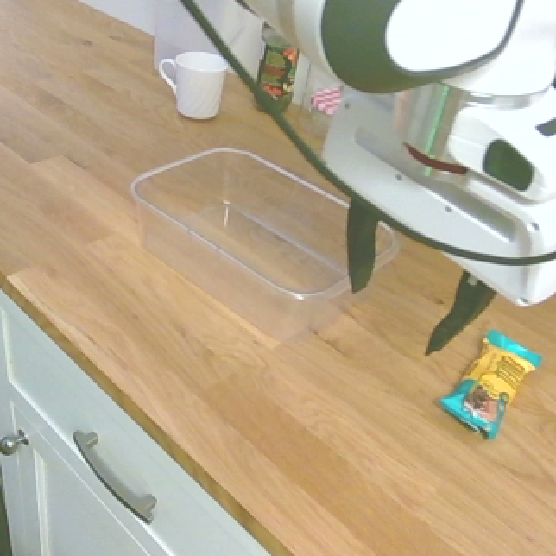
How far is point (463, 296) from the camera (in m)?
0.474
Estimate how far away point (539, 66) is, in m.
0.374
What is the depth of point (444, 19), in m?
0.314
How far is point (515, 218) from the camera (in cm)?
41.2
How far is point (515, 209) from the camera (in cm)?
40.4
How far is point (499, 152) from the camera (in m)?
0.384
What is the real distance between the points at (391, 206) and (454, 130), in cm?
10.2
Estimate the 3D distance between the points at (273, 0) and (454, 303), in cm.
25.1
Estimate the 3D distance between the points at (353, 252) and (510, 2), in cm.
26.1
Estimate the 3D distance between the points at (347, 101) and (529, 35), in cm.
14.9
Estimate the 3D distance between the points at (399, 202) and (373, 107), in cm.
7.0
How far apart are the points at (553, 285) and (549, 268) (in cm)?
2.3
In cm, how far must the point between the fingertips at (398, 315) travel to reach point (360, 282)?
4.2
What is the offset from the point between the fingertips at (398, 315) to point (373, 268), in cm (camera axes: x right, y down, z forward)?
-1.6, -3.9, 1.6
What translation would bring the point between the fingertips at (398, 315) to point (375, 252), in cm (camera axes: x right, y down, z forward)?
-1.8, -5.1, 0.3
